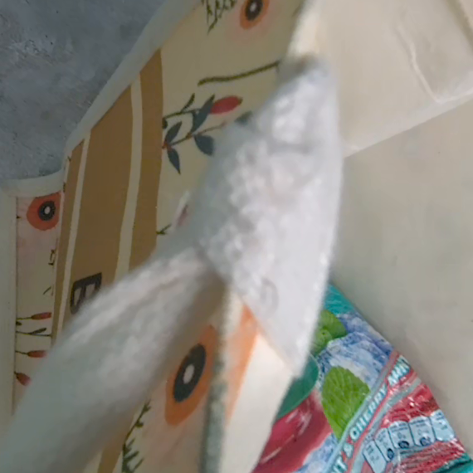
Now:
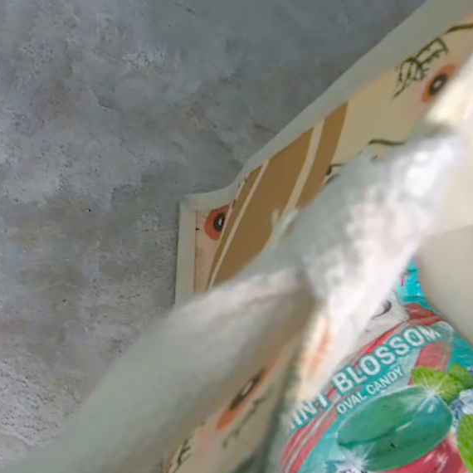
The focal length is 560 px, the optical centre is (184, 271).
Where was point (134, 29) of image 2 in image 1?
[20, 17]
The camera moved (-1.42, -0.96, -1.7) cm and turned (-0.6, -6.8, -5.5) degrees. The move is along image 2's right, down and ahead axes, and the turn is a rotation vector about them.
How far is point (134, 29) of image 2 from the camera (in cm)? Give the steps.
Same point in image 1: (20, 17)
Lens distortion: small, but non-square pixels can throw off triangulation
Depth ≈ 40.8 cm
